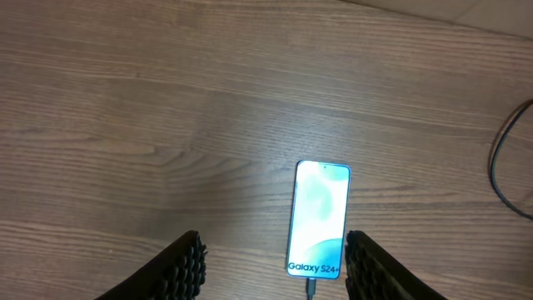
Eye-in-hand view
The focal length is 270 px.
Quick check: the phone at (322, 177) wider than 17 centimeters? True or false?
False
